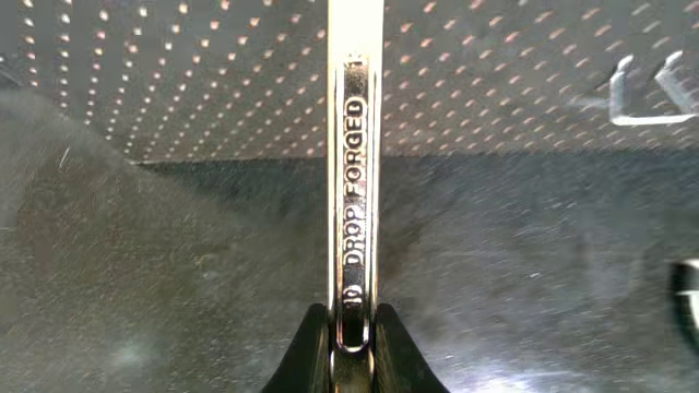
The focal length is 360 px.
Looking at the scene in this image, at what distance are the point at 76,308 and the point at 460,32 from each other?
0.42 m

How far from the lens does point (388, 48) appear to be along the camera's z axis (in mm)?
229

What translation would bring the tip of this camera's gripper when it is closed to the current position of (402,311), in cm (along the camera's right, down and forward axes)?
(5.2, 6.4, 21.1)

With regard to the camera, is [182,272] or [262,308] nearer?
[262,308]

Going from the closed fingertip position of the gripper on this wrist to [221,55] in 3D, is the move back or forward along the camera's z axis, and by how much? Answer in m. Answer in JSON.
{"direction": "forward", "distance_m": 0.144}

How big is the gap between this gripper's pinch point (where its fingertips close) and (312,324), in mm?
14

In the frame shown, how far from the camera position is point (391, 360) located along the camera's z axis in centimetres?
6.9

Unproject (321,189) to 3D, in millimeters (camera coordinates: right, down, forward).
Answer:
(-20, -8, 353)

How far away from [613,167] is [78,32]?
17.22 inches

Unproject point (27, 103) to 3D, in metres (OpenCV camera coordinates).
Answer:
(-0.402, -0.121, 0.449)

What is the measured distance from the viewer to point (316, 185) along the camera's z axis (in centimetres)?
35.6

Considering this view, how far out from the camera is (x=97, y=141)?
0.41 metres

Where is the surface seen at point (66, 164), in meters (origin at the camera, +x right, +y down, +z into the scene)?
(-0.322, -0.039, 0.409)

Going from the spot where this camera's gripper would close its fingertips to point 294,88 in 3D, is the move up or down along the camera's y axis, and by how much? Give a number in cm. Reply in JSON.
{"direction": "up", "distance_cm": 11.9}

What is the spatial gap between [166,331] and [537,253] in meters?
0.34

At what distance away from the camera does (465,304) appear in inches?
11.91

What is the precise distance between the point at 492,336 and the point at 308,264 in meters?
0.17

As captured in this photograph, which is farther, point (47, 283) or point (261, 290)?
point (47, 283)

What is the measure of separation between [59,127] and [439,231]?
463mm

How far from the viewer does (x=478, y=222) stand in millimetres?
323

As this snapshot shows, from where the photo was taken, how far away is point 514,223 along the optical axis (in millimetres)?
318

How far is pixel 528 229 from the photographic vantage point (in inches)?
12.39

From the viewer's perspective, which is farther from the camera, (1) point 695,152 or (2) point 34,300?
(2) point 34,300

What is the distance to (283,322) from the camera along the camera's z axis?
0.32m

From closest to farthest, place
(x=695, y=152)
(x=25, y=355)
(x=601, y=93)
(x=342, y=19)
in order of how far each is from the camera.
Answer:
(x=342, y=19) < (x=601, y=93) < (x=695, y=152) < (x=25, y=355)

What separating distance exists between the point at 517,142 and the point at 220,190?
295 millimetres

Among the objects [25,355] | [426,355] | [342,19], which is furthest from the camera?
[25,355]
